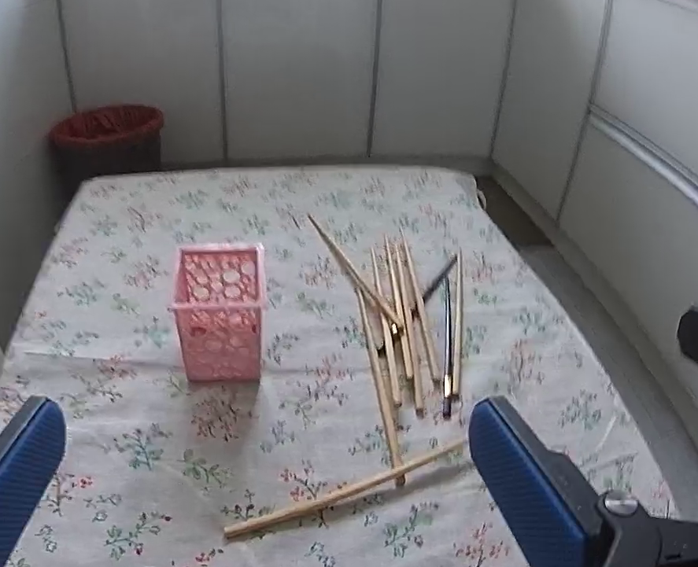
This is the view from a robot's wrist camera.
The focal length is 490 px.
### Please tell me the depth of point (326,6) as seen from the camera.
About 105.0 cm.

### Does point (360,67) lie farther from the camera than point (254,331)? Write 1 for yes and 0 for no.
1

### Please tell me the depth of point (141,213) as seen from the camera.
About 60.1 cm.

### Is point (235,193) nearer to the camera than point (572,185), or the other way round?
Point (235,193).

### the depth at point (601,513)?
About 7.0 cm.

